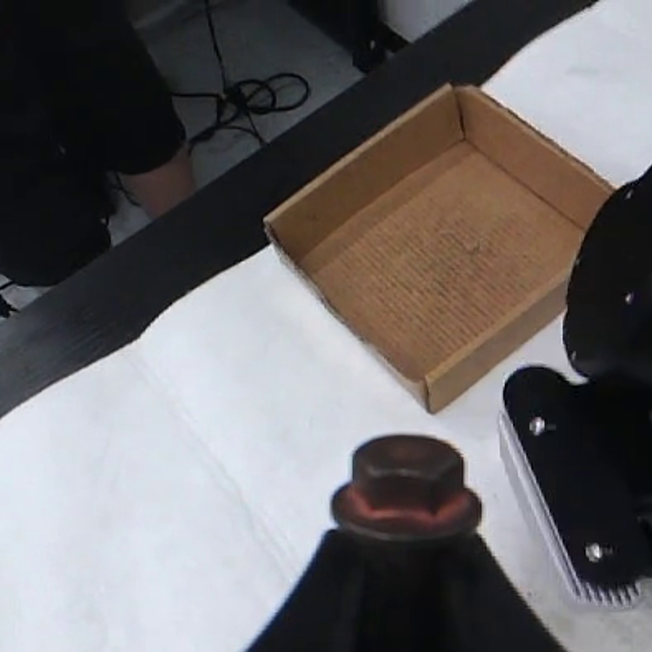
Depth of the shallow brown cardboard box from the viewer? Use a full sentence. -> Relative to the camera, the shallow brown cardboard box sits at a depth of 20 inches.
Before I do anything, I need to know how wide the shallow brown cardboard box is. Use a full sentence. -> The shallow brown cardboard box is approximately 6 inches in width.
